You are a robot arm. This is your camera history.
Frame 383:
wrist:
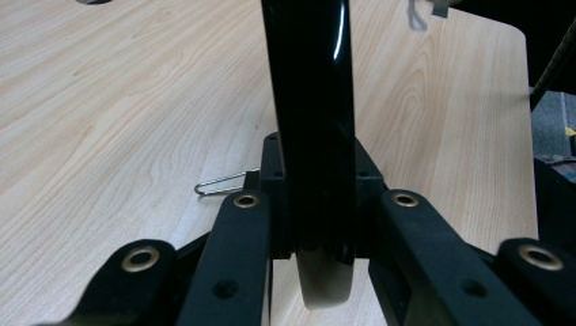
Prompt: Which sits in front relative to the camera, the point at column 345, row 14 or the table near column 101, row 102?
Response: the point at column 345, row 14

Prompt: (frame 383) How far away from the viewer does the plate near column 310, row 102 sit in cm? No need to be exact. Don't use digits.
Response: six centimetres

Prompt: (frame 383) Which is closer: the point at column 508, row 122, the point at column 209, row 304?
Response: the point at column 209, row 304

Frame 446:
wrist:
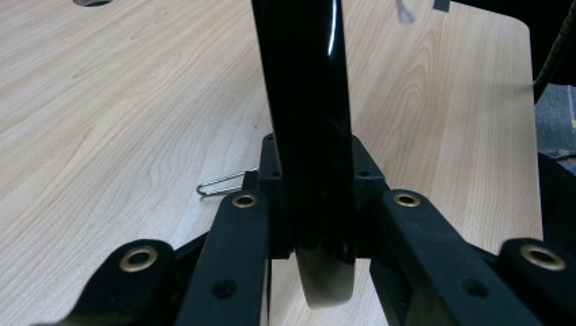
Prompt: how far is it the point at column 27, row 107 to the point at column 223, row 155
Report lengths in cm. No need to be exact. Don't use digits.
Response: eighteen centimetres

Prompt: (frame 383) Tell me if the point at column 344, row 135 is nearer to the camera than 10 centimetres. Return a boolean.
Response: true

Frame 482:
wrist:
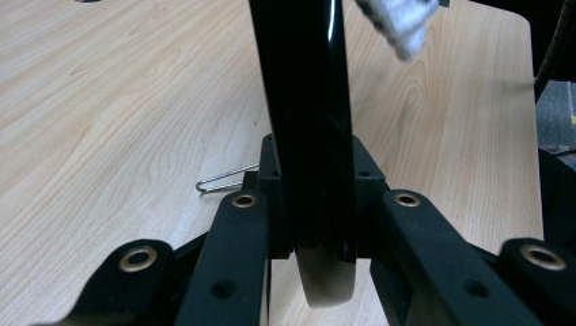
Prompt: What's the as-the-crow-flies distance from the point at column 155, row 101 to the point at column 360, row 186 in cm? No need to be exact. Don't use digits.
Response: twenty-three centimetres

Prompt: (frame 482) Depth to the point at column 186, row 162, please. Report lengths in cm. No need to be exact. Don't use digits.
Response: twenty-three centimetres

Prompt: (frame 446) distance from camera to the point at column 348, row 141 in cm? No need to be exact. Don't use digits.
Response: seven centimetres

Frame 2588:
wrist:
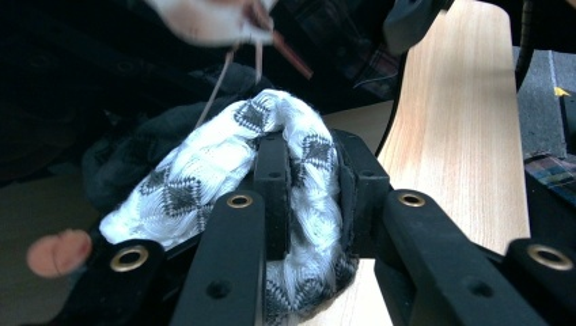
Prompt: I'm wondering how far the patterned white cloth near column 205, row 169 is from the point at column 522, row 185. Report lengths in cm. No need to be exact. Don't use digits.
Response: twenty-six centimetres

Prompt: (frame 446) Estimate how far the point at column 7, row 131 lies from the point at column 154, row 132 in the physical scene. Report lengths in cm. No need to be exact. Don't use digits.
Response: twelve centimetres

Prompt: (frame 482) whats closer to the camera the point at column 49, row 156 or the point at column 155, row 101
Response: the point at column 49, row 156

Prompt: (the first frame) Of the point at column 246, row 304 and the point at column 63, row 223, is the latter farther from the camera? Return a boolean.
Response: true

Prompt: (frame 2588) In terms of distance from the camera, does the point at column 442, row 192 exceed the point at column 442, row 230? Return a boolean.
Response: true

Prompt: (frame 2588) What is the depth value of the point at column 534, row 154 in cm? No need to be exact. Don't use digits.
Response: thirty-four centimetres

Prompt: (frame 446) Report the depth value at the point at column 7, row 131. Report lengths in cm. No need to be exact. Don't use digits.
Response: twenty-four centimetres

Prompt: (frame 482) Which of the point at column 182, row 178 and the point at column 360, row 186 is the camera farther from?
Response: the point at column 182, row 178

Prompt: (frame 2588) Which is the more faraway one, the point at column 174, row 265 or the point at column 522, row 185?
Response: the point at column 522, row 185

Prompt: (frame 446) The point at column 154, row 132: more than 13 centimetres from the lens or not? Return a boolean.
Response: true

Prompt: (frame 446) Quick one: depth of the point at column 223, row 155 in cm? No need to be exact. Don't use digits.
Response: twenty-four centimetres

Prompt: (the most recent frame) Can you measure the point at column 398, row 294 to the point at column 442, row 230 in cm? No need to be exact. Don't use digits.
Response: two centimetres

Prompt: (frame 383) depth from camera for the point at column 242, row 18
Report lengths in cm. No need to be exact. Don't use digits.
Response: thirty-six centimetres

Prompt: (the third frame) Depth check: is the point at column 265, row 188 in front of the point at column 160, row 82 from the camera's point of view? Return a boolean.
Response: true

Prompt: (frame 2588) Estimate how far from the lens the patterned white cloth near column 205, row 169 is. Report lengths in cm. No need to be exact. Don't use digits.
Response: eight centimetres

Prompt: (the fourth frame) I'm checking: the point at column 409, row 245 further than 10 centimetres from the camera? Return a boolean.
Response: false

